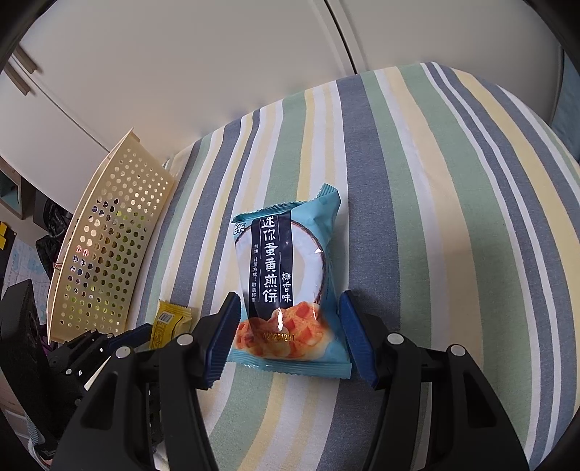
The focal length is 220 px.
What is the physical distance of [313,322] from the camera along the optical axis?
0.324ft

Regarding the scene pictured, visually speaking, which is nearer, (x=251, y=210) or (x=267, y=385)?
(x=267, y=385)

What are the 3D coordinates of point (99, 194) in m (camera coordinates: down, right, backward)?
(-0.049, -0.205, -0.172)

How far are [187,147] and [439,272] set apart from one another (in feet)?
1.22

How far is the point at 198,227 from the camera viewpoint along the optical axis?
0.21 meters

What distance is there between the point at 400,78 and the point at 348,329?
10.20 inches

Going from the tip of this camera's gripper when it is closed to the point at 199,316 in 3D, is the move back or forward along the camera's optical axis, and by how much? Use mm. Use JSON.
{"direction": "forward", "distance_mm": 31}

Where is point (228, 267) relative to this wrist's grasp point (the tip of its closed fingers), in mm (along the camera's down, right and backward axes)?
(-15, -49, -40)

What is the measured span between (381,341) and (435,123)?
0.588 ft

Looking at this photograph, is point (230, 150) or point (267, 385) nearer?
point (267, 385)

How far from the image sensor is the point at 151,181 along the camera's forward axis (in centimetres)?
23.7

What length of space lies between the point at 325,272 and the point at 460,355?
0.07 meters

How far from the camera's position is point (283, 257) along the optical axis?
0.360 ft

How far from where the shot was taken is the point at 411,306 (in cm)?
10.3

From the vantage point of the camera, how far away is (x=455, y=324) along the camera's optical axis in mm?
87

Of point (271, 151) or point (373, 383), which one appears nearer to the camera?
point (373, 383)

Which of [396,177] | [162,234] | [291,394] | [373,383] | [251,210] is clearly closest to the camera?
[373,383]

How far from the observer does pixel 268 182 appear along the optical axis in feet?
0.63

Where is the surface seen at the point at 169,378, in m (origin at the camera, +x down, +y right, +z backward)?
(0.044, -0.038, -0.052)

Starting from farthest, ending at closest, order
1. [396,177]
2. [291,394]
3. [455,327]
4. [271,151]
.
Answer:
1. [271,151]
2. [396,177]
3. [291,394]
4. [455,327]

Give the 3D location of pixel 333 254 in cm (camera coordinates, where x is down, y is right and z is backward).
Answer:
(0.9, 2.7, -13.6)

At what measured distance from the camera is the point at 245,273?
116mm

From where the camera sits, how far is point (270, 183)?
189mm

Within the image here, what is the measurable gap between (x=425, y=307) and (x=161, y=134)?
40.1 cm

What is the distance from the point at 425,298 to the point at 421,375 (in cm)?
5.3

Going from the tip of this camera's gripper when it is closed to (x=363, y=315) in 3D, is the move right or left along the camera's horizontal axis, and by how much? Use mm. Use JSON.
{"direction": "right", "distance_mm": 31}

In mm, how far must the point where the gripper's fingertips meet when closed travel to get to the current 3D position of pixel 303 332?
31
